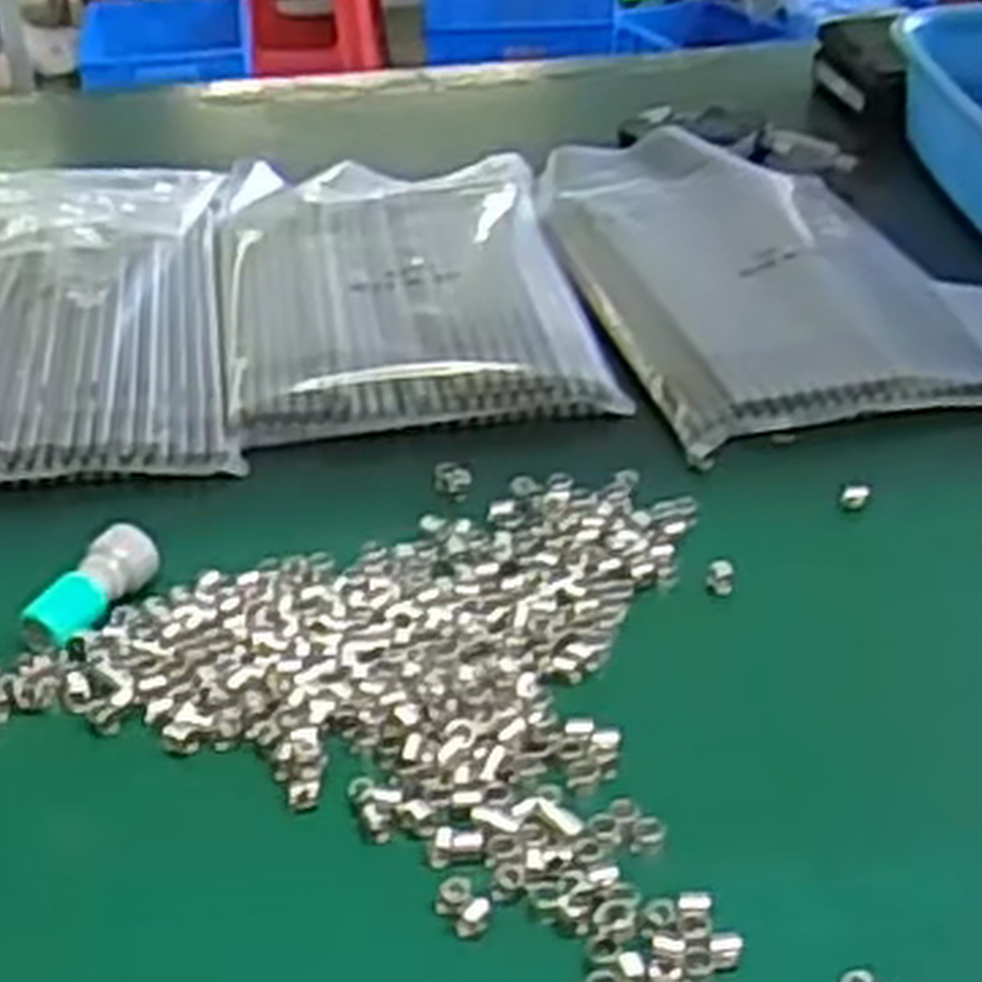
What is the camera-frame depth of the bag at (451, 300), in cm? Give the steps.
Opposite edges: (227, 398), (634, 401)
Physical size parallel to the image plane ≈ 21.9 cm
Size in pixels = √((634 - 227)² + (401 - 398)²) = 407 px
Focal length ≈ 1540 px
Depth = focal length · physical size / size in pixels = 1540 · 21.9 / 407 = 82.9 cm
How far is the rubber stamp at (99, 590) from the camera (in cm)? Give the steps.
Opposite edges: (42, 636), (147, 532)
Physical size parallel to the image plane ≈ 5.7 cm
Size in pixels = √((147 - 42)² + (636 - 532)²) = 148 px
Depth = focal length · physical size / size in pixels = 1540 · 5.7 / 148 = 59.3 cm
